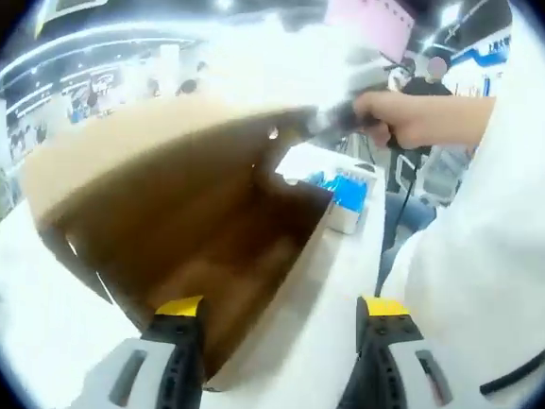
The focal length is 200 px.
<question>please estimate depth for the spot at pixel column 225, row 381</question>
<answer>about 0.142 m</answer>
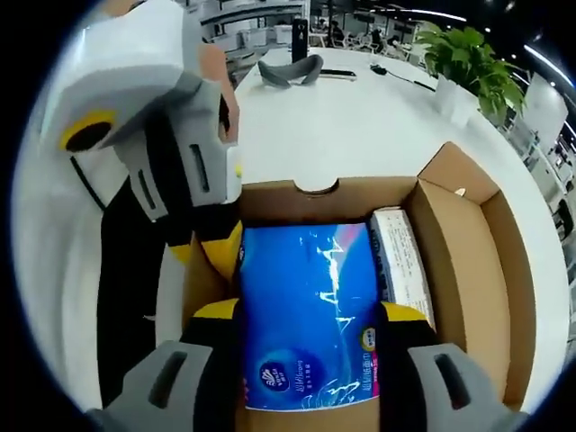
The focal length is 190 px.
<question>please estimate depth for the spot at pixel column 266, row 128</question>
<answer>about 0.297 m</answer>
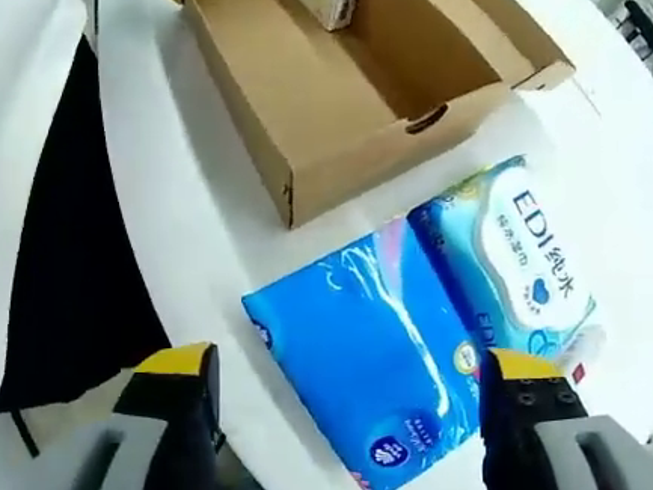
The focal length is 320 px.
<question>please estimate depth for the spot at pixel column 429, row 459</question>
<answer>about 0.137 m</answer>
